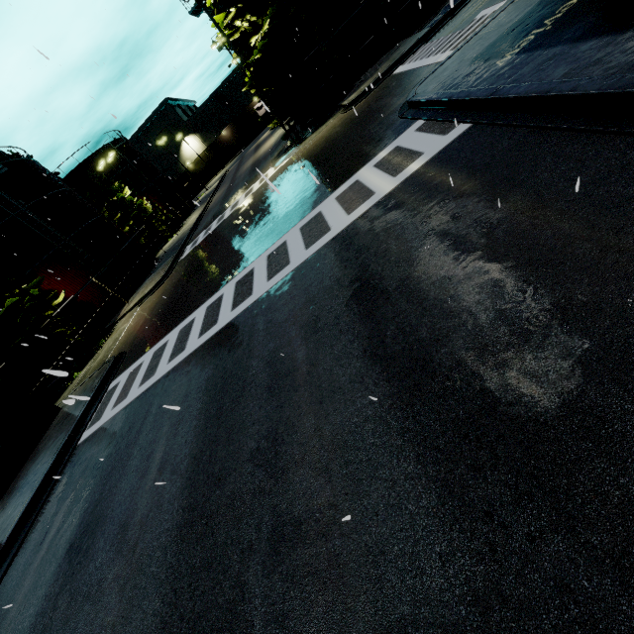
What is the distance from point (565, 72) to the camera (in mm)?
5270

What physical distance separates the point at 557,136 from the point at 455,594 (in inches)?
236

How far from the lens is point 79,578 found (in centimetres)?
549

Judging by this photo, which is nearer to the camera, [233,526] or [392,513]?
[392,513]

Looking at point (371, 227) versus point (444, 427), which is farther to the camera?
point (371, 227)

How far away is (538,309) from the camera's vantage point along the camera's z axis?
3256mm

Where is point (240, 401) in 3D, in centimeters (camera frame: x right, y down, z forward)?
(-140, 154, 578)

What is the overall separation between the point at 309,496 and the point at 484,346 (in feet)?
8.38

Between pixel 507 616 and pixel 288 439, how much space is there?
9.32 ft

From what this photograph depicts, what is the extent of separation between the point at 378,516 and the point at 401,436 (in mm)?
779

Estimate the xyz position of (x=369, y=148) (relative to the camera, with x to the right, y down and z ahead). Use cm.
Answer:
(176, -562, 1055)

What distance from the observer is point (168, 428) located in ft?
22.8

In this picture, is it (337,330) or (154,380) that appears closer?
(337,330)

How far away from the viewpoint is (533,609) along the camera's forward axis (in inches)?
79.4

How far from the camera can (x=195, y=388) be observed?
289 inches

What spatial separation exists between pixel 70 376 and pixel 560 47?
26.2 m

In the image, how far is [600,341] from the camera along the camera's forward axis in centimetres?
272

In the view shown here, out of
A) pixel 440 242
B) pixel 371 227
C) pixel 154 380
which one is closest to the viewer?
pixel 440 242

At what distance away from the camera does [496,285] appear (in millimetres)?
3773

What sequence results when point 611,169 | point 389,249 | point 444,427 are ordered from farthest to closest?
point 389,249
point 611,169
point 444,427

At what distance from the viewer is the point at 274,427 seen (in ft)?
15.5

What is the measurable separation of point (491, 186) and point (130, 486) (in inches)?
341

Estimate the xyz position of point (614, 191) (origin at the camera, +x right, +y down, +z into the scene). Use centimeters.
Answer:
(334, -141, 356)
